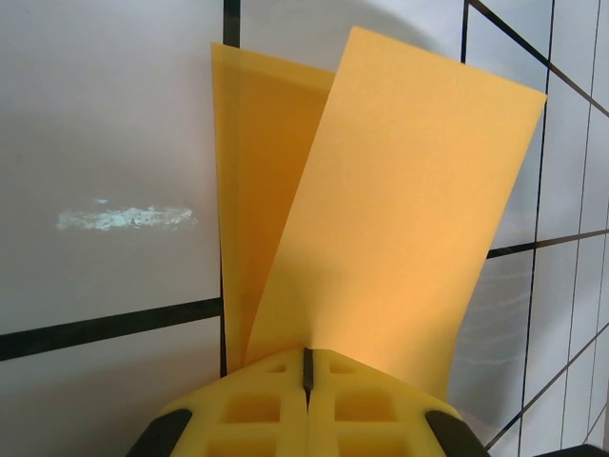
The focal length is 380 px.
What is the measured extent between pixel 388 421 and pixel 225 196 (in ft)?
0.174

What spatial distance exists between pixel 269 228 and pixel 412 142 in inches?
1.52

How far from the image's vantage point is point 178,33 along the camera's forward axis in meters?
0.069

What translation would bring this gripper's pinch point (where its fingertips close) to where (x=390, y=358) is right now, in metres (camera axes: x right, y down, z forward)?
(0.024, 0.003, 0.016)

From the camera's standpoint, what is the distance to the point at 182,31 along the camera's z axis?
0.070 meters

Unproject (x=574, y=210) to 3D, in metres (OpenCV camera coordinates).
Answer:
(0.194, -0.014, 0.266)

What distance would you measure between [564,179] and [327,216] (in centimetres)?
23.3

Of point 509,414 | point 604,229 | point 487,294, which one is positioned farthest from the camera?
point 604,229

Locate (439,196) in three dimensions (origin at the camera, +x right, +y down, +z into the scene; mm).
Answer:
(35, -9, 97)

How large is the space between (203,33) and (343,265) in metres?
0.057

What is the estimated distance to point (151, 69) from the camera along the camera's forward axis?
67mm

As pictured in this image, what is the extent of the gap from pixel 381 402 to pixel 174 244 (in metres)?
0.049

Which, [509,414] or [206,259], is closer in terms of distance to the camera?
[206,259]

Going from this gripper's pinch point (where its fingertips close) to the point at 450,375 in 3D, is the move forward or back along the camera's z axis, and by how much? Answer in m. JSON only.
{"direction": "forward", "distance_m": 0.061}

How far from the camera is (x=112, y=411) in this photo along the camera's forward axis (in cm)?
6.7

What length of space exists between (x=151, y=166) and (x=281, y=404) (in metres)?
0.049

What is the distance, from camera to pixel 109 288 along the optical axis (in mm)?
65

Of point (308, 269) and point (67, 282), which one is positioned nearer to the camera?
point (67, 282)

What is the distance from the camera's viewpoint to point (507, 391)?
8.01 inches

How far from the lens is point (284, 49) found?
0.280ft

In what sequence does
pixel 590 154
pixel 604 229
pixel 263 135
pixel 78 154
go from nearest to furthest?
pixel 78 154
pixel 263 135
pixel 590 154
pixel 604 229

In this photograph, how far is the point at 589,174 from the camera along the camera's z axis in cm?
28.8

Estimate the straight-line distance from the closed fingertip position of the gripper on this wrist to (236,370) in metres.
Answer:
0.019

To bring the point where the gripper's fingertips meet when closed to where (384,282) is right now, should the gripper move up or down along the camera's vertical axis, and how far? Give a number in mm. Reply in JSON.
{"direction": "up", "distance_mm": 21}

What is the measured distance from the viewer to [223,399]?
6.8cm

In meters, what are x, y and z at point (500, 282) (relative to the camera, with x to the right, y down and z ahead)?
(0.097, 0.025, 0.184)

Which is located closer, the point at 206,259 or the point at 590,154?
the point at 206,259
